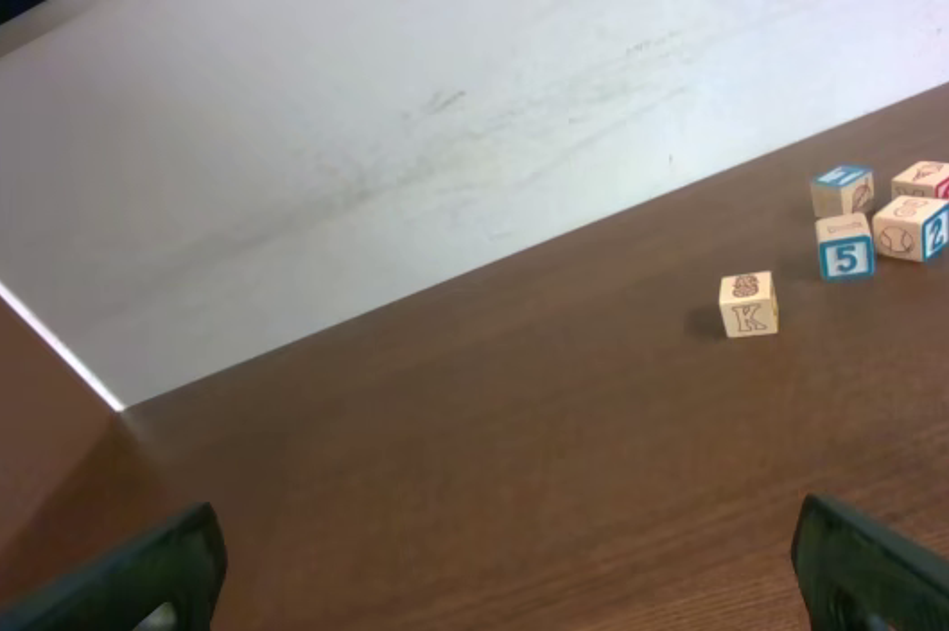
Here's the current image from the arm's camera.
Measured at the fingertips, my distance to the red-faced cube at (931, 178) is 422 mm.
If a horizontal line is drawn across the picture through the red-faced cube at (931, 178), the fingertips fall below it.
